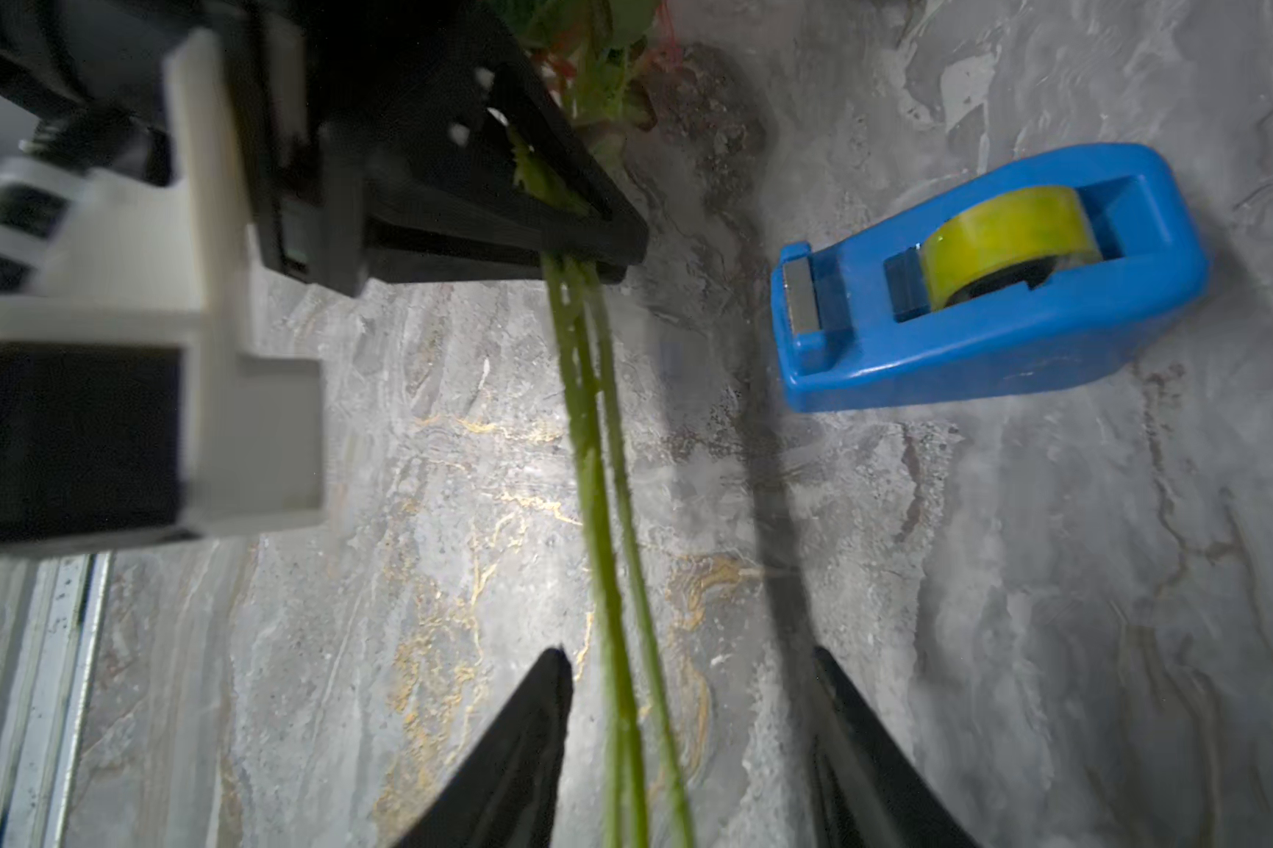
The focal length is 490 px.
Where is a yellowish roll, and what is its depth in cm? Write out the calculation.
Pixel: (1027, 228)
Edge pixels: (993, 197), (1016, 281)
Apparent span = √((1016 - 993)² + (281 - 197)²) = 87 px
Real span ≈ 2.4 cm
Distance from the camera = focal length × real span / apparent span = 490 × 2.4 / 87 = 13.5 cm
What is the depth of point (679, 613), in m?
0.18
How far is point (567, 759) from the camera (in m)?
0.07
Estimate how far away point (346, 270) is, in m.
0.14
